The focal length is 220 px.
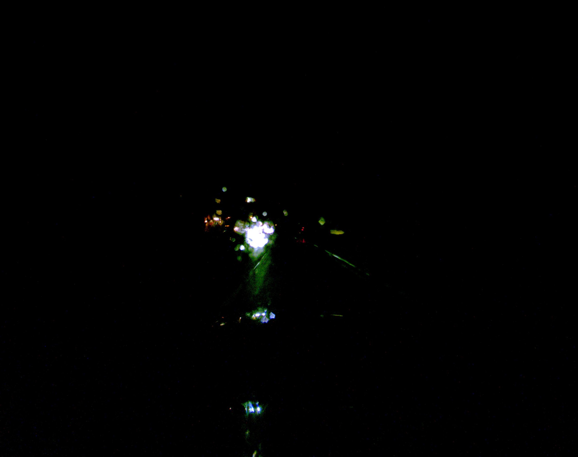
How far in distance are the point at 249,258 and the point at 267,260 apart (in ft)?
4.39

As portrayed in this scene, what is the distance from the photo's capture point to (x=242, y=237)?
32616mm

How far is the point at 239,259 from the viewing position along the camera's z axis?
11.2m

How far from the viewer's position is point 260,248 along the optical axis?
17.4 m

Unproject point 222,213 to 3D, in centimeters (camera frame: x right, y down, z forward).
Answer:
(-2247, -418, 6905)

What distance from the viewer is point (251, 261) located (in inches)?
404

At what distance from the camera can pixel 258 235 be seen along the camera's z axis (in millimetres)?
60274

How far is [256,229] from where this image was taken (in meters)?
60.5

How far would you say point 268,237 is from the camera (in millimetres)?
77043

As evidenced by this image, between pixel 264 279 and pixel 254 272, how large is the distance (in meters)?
0.91

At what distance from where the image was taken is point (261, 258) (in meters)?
11.4

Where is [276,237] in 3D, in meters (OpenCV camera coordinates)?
(-5.97, 3.47, 77.39)

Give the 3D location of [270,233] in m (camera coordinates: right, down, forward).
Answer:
(-8.13, 2.26, 77.18)

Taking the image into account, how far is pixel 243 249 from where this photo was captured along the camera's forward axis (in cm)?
1677
